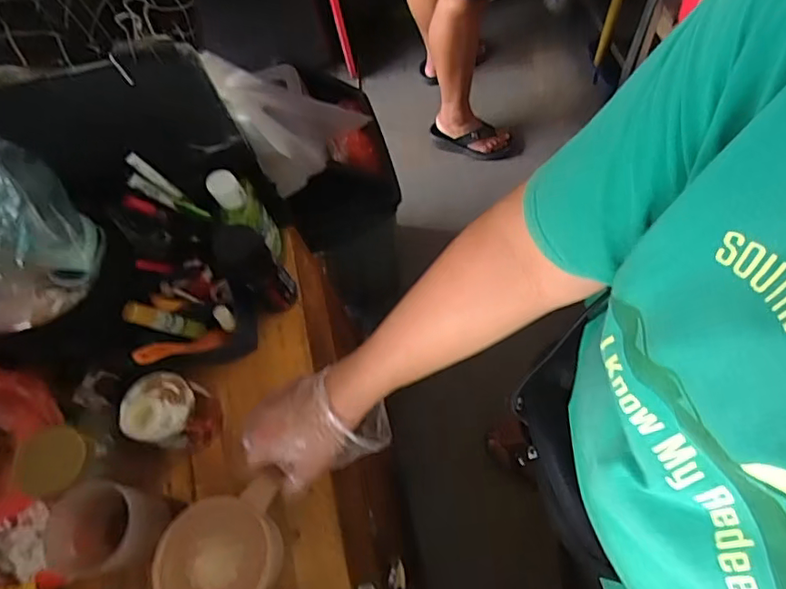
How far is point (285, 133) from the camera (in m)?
0.625
